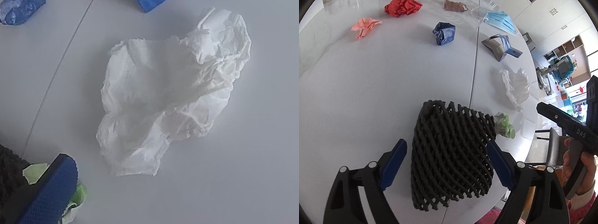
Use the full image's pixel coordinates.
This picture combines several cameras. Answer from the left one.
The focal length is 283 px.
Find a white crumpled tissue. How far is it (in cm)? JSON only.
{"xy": [174, 87], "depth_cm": 17.2}
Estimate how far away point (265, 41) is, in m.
0.179
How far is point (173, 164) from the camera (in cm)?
16.5
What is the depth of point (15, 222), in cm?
6.3
